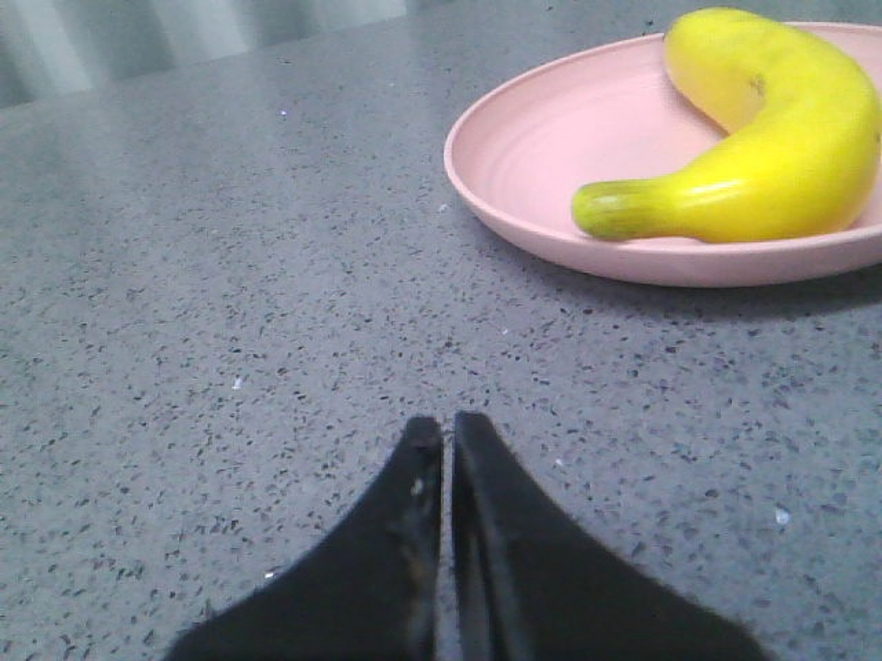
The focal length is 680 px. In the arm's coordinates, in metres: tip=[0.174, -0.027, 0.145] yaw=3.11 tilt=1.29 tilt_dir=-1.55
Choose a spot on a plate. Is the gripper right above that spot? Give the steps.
Plate: pixel (553, 152)
Going straight down, the gripper lands at: (463, 620)
Error right in the image ≈ 0.046 m
Error up in the image ≈ 0.219 m
Image right, in the arm's axes = (cos(yaw), sin(yaw)) = (cos(3.11), sin(3.11)) = (-1.000, 0.032)
Image up, in the arm's axes = (-sin(yaw), cos(yaw)) = (-0.032, -1.000)
Move = error right × image right + error up × image up = 0.046 × (-1.000, 0.032) + 0.219 × (-0.032, -1.000) = (-0.053, -0.218) m
Target = tip + move = (0.174, -0.027) + (-0.053, -0.218) = (0.121, -0.245) m
Distance to move = √((-0.053)² + (-0.218)²) = 0.224 m
Lined up (within 0.02 m)? 0.224 ≥ 0.02, so no
